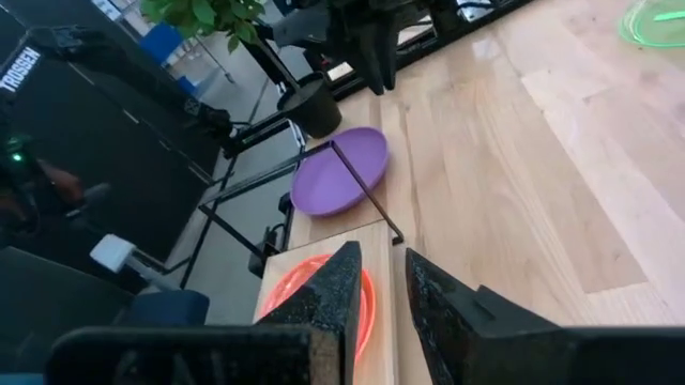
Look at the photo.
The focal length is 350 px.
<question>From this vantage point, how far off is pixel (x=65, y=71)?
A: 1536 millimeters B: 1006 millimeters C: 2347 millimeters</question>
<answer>C: 2347 millimeters</answer>
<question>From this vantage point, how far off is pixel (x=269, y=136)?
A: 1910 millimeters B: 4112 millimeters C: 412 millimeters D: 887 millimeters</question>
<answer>D: 887 millimeters</answer>
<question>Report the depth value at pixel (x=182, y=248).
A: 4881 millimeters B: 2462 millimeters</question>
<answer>B: 2462 millimeters</answer>
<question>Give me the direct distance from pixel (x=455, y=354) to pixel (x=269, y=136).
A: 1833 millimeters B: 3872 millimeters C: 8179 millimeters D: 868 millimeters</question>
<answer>D: 868 millimeters</answer>
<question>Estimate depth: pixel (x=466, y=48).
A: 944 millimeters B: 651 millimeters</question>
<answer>B: 651 millimeters</answer>
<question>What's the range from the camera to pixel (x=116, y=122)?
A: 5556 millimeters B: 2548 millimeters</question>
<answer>B: 2548 millimeters</answer>
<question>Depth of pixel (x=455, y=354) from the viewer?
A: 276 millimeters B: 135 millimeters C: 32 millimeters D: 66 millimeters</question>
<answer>D: 66 millimeters</answer>
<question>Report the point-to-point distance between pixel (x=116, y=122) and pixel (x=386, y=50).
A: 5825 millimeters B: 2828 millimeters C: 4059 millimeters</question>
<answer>B: 2828 millimeters</answer>
